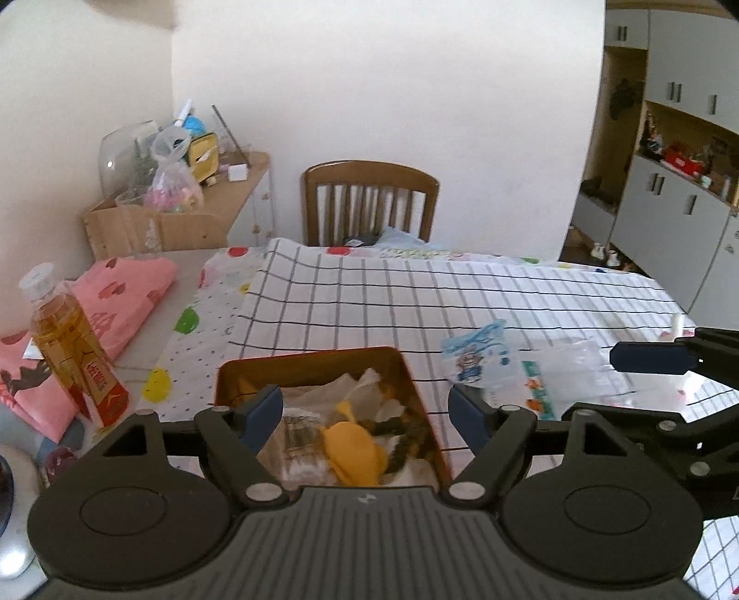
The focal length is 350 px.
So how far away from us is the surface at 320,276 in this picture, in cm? The surface at 320,276 sits about 54.4 centimeters away.
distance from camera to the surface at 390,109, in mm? Around 1023 millimeters.
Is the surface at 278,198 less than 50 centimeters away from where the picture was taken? No
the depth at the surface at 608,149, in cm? Somewhere near 230.7 centimeters.
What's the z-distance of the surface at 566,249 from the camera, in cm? Approximately 244.6 centimeters.
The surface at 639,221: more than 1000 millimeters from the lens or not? Yes
